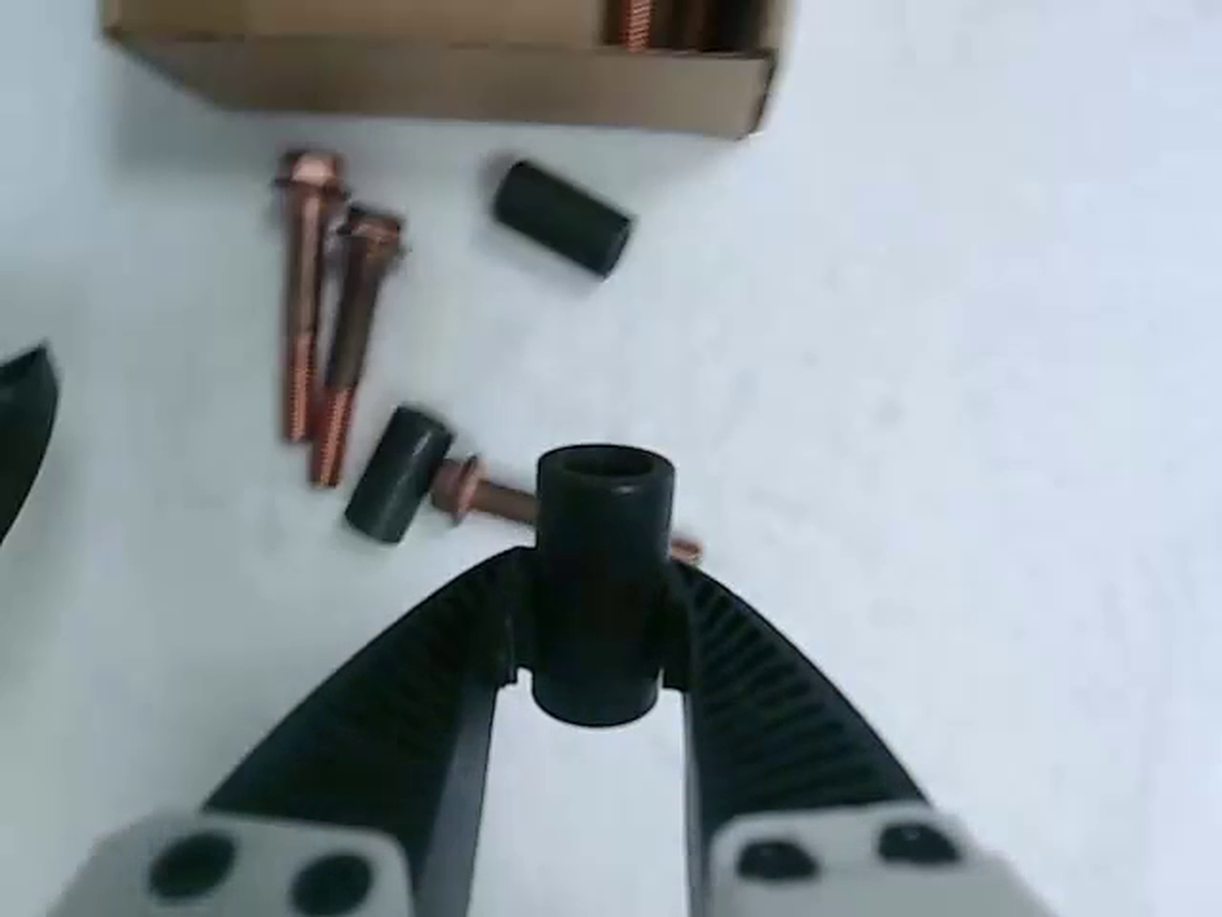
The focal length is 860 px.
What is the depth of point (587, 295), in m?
0.23
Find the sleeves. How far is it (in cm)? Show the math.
Pixel: (562, 218)
Endpoints: (498, 184), (623, 250)
Apparent size = √((623 − 498)² + (250 − 184)²) = 141 px
Physical size ≈ 3.6 cm
Depth = focal length × physical size / apparent size = 860 × 3.6 / 141 = 22.0 cm
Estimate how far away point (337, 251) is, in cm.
23.6
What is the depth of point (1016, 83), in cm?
22.1
